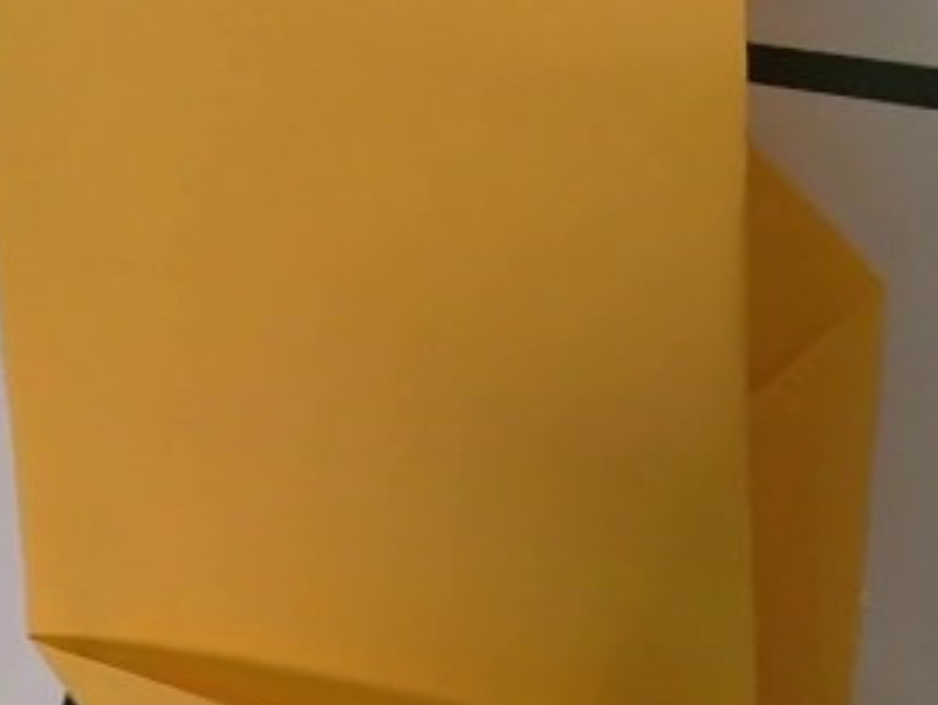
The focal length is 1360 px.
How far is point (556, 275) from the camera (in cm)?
11.0
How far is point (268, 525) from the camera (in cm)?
13.2
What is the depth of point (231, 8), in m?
0.125
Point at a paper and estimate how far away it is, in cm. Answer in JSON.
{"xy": [446, 402], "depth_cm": 11.8}
